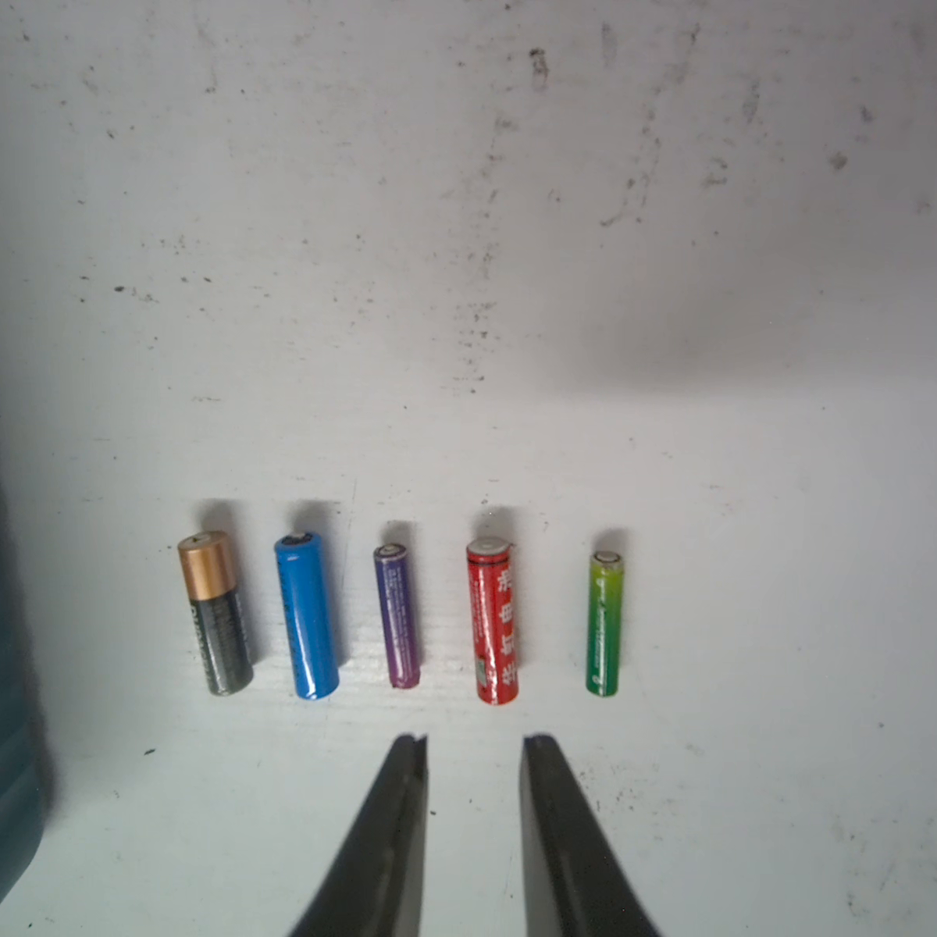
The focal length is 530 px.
Query: Left/right offset of the green battery located at x=603, y=665 with respect to the end effector in cm?
Result: Something like 4.4 centimetres right.
Query: How far to go forward till I'm level with the black-and-blue battery located at x=301, y=557 in cm?
Result: 6.5 centimetres.
Query: Compute the distance along the gripper's forward axis from the finger tips to the red battery located at x=488, y=554. Give it in cm.
Result: Looks like 6.4 centimetres.
Query: How far do the fingertips need to slide left or right to match up with the red battery located at x=488, y=554 in cm?
Result: Approximately 0.7 centimetres right.
Query: left or right for the black-and-blue battery located at x=301, y=557
Result: The black-and-blue battery located at x=301, y=557? left.
Query: How far does the arm still need to advance before the fingertips are even with the green battery located at x=603, y=665 in cm?
Result: Looks like 5.8 centimetres.
